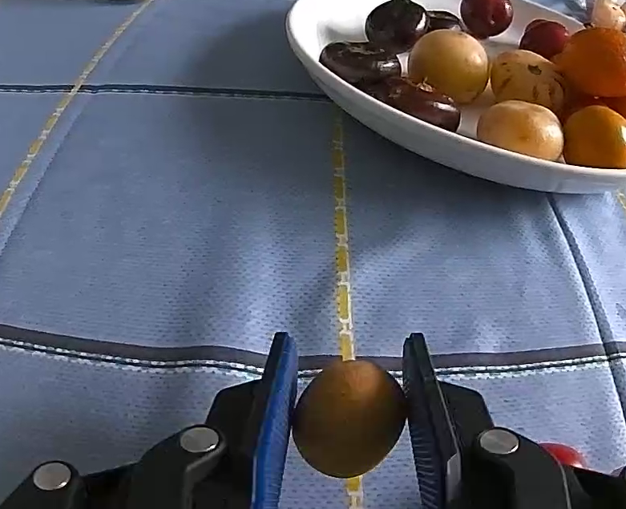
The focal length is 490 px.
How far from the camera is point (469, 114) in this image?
25.2 cm

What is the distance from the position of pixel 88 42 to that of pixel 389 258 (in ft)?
0.87

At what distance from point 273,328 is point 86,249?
0.275ft

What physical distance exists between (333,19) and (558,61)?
0.15m

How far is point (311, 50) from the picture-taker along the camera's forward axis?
250mm

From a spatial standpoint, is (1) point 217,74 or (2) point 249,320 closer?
(2) point 249,320

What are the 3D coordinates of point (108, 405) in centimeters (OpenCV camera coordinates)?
(-6.6, 4.9, 14.5)

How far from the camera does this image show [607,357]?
6.57 inches

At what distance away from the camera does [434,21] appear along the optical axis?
289mm

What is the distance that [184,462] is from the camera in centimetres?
7.7

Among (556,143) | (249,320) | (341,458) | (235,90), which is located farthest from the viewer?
(235,90)

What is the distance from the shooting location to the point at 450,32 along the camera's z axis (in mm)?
243

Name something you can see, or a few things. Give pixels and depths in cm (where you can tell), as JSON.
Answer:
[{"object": "blue checked tablecloth", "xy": [108, 191], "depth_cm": 20.7}, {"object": "small brown-yellow fruit", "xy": [349, 419], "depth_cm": 10.7}, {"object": "white oval bowl", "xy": [317, 30]}]

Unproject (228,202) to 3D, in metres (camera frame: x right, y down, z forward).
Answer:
(-0.036, -0.022, 0.207)

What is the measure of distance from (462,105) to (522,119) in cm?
6.6

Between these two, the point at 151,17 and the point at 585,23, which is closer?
the point at 151,17

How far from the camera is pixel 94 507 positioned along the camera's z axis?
0.07m

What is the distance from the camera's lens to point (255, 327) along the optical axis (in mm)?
169
